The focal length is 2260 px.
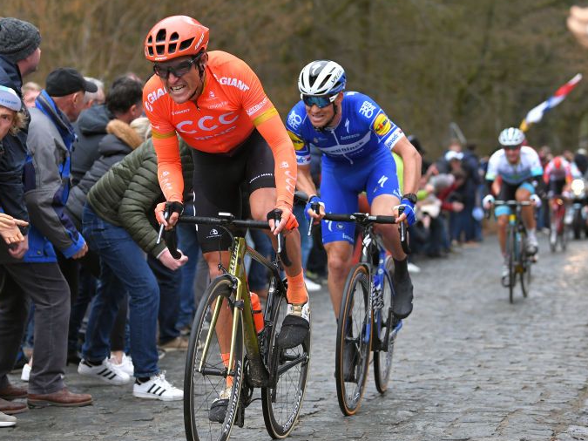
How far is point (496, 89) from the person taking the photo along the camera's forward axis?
77.7 m

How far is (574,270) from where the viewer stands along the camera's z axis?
39771 millimetres

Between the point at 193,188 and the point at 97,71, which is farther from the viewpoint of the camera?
the point at 97,71

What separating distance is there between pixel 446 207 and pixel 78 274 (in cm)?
2825

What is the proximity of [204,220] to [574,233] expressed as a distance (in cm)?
4842

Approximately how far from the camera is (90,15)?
39386mm

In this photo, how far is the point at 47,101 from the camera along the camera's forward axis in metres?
16.5

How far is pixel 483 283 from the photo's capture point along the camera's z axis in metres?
35.2

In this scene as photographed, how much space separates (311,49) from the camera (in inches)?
2439

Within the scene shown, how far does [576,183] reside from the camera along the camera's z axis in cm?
5392

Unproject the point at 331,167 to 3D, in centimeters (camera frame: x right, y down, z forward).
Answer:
(28, -40, 1700)

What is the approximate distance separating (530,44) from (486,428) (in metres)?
59.4

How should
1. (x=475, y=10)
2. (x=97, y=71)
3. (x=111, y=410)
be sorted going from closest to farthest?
(x=111, y=410)
(x=97, y=71)
(x=475, y=10)

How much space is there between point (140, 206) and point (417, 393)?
2518 millimetres

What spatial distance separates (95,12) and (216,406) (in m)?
30.1

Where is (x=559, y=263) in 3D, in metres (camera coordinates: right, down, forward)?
(5.04, 0.82, 43.09)

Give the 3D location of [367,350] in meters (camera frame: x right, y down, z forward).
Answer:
(0.51, 0.91, 15.79)

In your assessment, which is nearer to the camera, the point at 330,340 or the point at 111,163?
the point at 111,163

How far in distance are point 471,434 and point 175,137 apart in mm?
2620

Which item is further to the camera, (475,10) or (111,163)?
(475,10)

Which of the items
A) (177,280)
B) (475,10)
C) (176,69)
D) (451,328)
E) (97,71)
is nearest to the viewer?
(176,69)

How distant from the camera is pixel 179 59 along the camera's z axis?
12251mm

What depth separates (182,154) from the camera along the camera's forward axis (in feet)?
52.9
